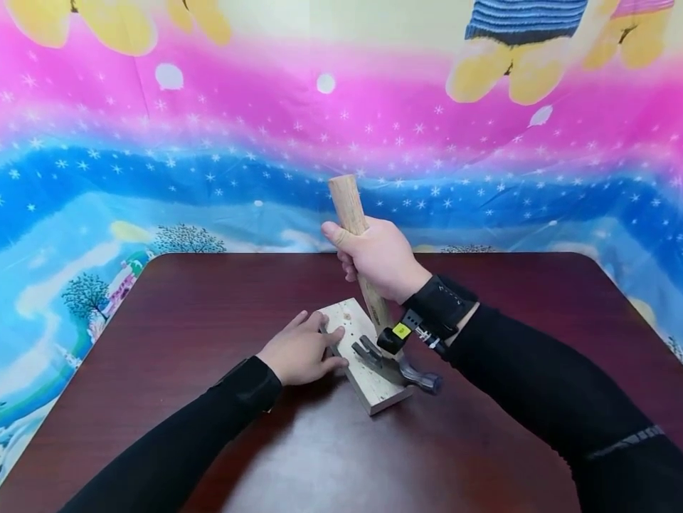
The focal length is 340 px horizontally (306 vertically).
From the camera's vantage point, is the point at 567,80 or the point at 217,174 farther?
the point at 217,174

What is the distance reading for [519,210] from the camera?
664mm

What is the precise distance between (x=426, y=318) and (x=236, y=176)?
487mm

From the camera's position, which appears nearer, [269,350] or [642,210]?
[269,350]

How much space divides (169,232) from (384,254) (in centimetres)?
54.8

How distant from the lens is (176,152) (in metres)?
0.587

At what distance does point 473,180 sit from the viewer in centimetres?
62.9

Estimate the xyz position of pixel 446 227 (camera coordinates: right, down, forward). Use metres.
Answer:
(0.217, -0.068, 0.687)

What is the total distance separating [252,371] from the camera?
0.411 meters

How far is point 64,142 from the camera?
581 mm

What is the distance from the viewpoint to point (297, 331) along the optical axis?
0.495 metres

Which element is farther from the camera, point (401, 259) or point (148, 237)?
point (148, 237)

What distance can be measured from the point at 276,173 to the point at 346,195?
30.3 centimetres

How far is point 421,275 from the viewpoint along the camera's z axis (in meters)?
0.361

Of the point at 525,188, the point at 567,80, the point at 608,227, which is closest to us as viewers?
the point at 567,80

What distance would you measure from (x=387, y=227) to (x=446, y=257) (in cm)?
43.7

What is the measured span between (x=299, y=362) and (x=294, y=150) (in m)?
0.369

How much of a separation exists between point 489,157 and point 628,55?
9.33 inches

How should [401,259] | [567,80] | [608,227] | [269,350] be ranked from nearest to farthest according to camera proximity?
1. [401,259]
2. [269,350]
3. [567,80]
4. [608,227]

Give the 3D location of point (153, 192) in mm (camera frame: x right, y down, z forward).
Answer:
(-350, -134, 643)

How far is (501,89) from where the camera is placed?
1.665 feet

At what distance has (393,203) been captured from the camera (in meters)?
0.621

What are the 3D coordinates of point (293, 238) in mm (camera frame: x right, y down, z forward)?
(-104, -42, 736)
